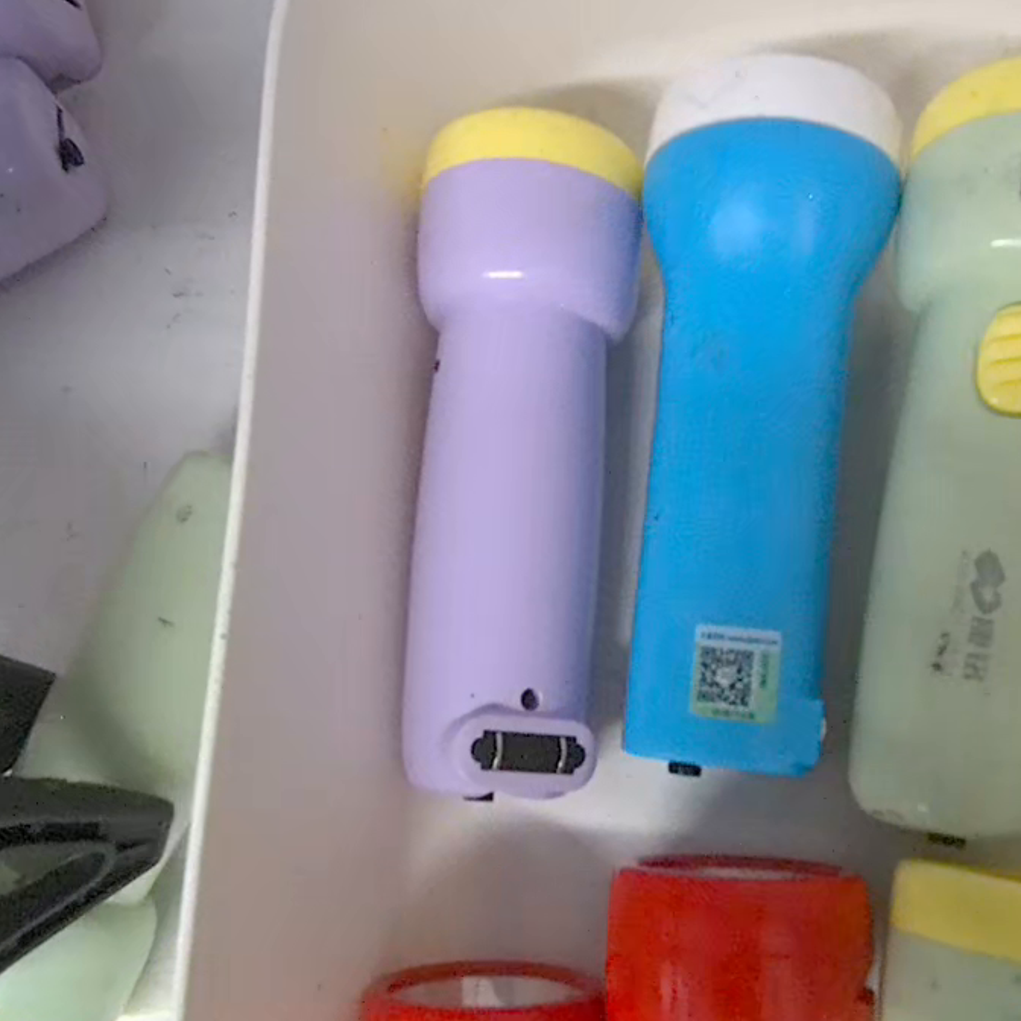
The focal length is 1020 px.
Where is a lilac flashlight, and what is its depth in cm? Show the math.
Location: (534, 178)
Endpoints: (509, 793), (533, 110)
Apparent span = sqrt((533 - 509)^2 + (793 - 110)^2) = 683 px
True span ≈ 11.7 cm
Distance = focal length * true span / apparent span = 1020 * 11.7 / 683 = 17.5 cm
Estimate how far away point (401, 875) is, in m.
0.201
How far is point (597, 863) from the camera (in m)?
0.207
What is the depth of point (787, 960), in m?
0.159
